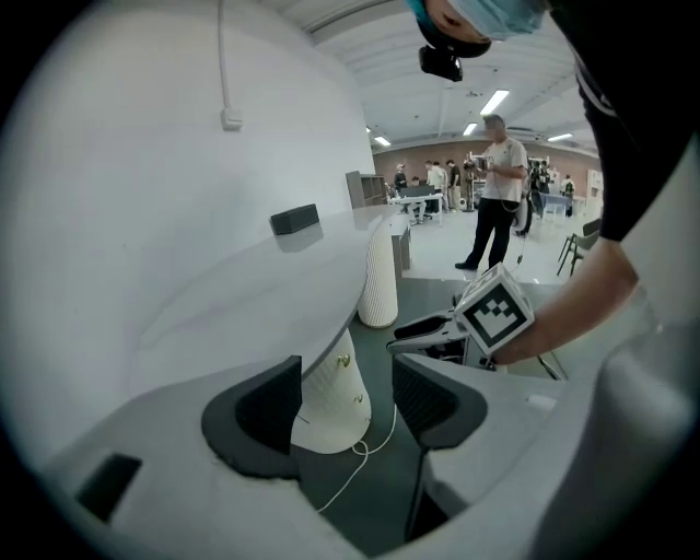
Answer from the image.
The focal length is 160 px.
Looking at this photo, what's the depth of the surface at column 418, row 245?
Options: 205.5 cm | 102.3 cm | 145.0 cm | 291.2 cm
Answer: 291.2 cm
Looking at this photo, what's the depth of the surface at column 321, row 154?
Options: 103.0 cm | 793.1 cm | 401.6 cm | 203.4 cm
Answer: 103.0 cm
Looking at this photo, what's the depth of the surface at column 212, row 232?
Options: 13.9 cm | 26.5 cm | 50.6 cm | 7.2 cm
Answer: 50.6 cm
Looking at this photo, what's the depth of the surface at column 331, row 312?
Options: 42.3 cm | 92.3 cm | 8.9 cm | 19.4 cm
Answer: 19.4 cm
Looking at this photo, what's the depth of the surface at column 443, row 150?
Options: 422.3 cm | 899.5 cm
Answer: 422.3 cm
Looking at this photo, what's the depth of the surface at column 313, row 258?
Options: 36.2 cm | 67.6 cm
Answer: 36.2 cm
